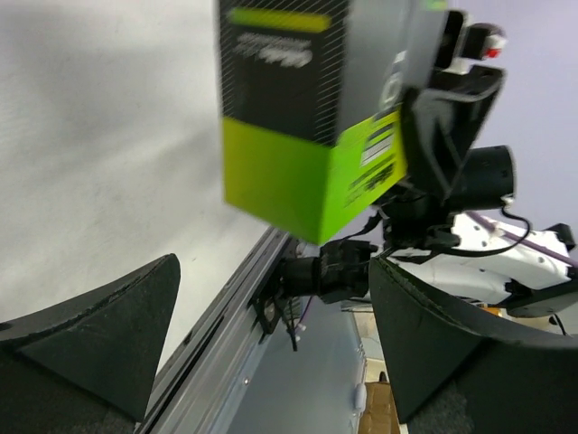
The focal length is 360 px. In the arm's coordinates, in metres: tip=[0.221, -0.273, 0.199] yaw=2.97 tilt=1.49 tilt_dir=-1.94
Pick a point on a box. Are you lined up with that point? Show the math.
Box: at (312, 68)
Spot straight below the gripper: (9, 300)
Error right in the image ≈ -0.052 m (as if seen from straight overhead; perspective puts the point's pixel right of the landing spot)
Error up in the image ≈ 0.043 m
Image right, in the arm's axes = (cos(yaw), sin(yaw)) = (cos(2.97), sin(2.97)) = (-0.985, 0.171)
Image up, in the arm's axes = (-sin(yaw), cos(yaw)) = (-0.171, -0.985)
Move = error right × image right + error up × image up = -0.052 × (-0.985, 0.171) + 0.043 × (-0.171, -0.985) = (0.044, -0.051) m
New position = tip + move = (0.221, -0.273) + (0.044, -0.051) = (0.265, -0.324) m
Distance to move = √(0.044² + (-0.051)²) = 0.067 m
Lined up (within 0.02 m)? 0.067 ≥ 0.02, so no
